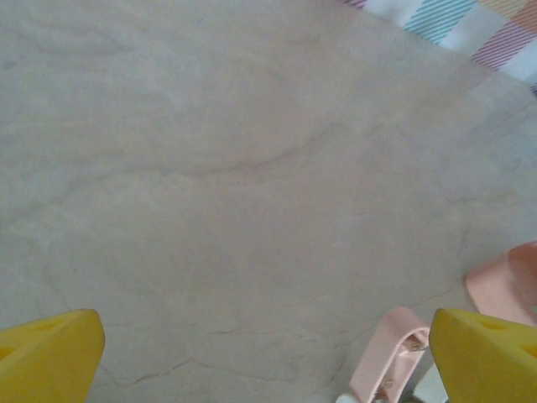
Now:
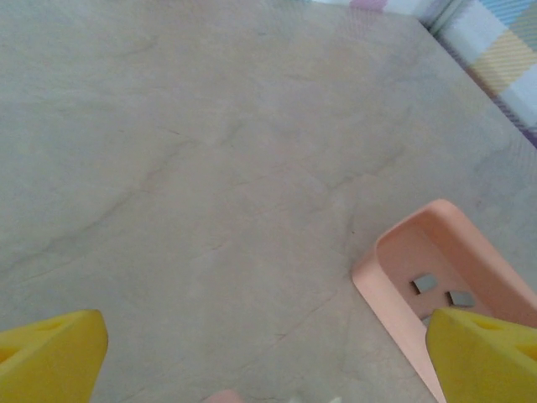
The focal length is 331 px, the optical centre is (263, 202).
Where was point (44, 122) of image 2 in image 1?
[237, 73]
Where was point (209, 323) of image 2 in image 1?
[350, 273]
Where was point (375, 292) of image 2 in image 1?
[494, 298]
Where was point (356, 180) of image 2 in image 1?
[470, 202]
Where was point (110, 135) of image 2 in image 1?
[282, 99]
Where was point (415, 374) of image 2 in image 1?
hidden
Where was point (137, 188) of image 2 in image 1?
[300, 146]
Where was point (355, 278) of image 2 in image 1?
[470, 283]
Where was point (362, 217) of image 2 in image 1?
[475, 236]
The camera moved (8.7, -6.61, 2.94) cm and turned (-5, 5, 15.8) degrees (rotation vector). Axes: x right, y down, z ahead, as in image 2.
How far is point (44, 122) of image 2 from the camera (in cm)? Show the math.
In image 1: (237, 73)
Lens distortion: small
Corrected for the turn = (237, 73) rotated by (5, -5, -15.8) degrees = (166, 53)
Parallax in x = 166 - 44 = 122 px
Pixels from centre = 166 - 263 = -97 px
Depth = (focal length * move right - pixels from centre * move ahead) / parallax = (331 * 8.7 - (-97) * 2.94) / 122 = (2879.7 - (-285.18)) / 122 = 3164.88 / 122 = 25.9 cm
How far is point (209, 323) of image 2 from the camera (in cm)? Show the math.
In image 1: (350, 273)
Lens distortion: small
Corrected for the turn = (350, 273) rotated by (5, -5, -15.8) degrees = (331, 221)
Parallax in x = 331 - 209 = 122 px
Pixels from centre = 331 - 263 = 68 px
Depth = (focal length * move right - pixels from centre * move ahead) / parallax = (331 * 8.7 - 68 * 2.94) / 122 = (2879.7 - 199.92) / 122 = 2679.78 / 122 = 22.0 cm
